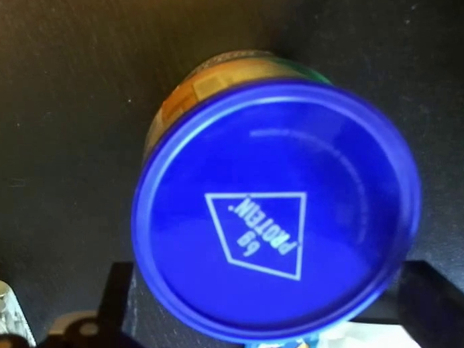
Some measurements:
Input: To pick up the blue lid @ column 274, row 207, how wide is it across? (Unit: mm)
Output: about 87 mm
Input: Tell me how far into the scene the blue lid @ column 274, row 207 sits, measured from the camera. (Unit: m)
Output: about 0.152 m
